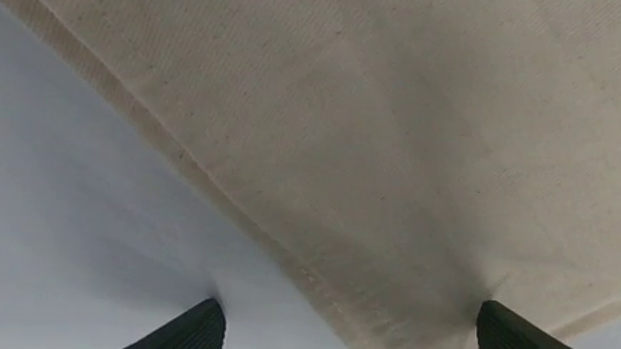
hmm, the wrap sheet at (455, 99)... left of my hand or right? Right.
